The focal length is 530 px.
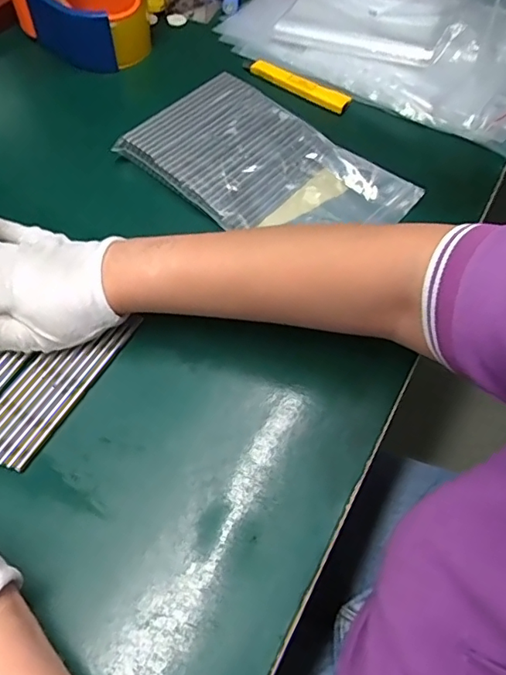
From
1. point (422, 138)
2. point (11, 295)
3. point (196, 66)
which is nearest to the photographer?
point (11, 295)

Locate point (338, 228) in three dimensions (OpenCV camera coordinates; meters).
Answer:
(0.056, -0.072, 0.350)

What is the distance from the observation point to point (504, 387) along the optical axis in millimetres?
300

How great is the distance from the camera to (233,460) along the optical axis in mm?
352

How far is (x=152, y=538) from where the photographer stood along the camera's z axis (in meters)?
0.325

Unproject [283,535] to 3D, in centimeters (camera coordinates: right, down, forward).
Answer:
(1.9, 12.2, 32.9)

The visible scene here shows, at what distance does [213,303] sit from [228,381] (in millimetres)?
59

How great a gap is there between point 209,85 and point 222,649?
0.469 meters

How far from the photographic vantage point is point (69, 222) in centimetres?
46.3

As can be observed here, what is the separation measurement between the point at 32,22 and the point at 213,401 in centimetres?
47.1

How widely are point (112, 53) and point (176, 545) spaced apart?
1.607ft

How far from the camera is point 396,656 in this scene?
0.273 metres

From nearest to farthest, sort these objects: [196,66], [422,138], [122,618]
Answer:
[122,618] → [422,138] → [196,66]

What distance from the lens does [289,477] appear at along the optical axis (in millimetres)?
347

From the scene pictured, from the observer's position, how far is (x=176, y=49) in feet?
1.990

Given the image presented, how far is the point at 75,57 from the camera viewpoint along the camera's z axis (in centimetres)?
57.0

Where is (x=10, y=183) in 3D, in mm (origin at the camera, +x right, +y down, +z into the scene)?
(-223, -142, 482)

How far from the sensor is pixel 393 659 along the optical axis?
0.899 ft

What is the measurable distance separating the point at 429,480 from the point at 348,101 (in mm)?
403

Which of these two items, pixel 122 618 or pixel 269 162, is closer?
pixel 122 618

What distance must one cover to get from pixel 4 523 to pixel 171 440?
113 millimetres

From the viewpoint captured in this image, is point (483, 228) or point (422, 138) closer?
point (483, 228)

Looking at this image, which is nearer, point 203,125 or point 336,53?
point 203,125
